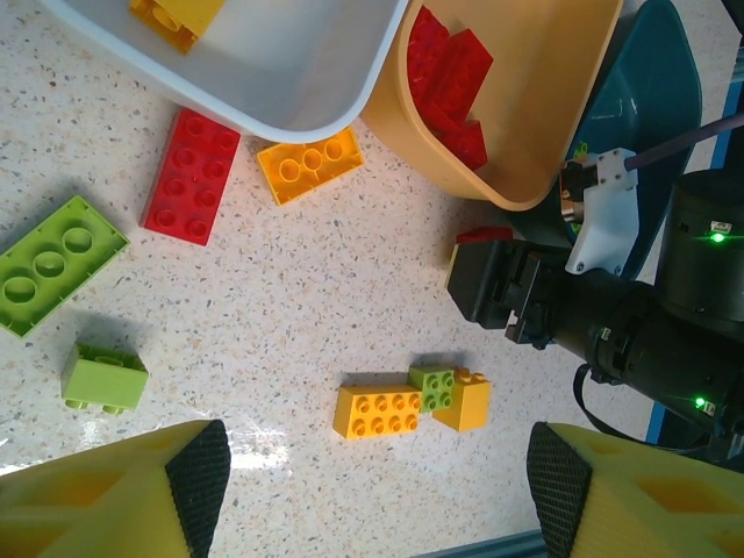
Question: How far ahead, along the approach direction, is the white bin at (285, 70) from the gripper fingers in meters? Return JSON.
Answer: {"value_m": 0.227}

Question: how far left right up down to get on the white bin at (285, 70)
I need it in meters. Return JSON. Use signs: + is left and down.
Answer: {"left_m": 0.057, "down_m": -0.061}

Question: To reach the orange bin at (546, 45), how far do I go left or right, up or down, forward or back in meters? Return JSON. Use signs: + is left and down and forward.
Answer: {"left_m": -0.141, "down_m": -0.076, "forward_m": 0.365}

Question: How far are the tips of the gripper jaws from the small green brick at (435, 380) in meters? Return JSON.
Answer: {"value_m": 0.261}

